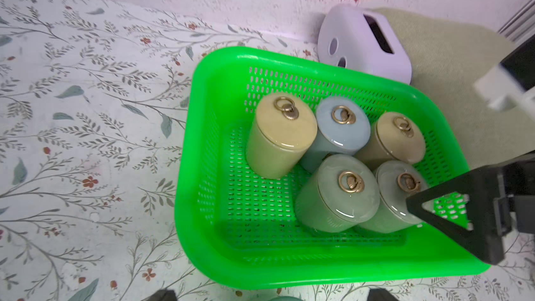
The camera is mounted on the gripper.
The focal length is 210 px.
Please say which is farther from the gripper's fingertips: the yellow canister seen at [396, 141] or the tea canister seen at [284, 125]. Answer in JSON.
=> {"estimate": "yellow canister"}
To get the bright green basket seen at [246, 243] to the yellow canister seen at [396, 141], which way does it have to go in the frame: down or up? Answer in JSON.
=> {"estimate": "up"}
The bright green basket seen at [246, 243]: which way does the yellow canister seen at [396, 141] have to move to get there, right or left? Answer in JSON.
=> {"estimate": "left"}
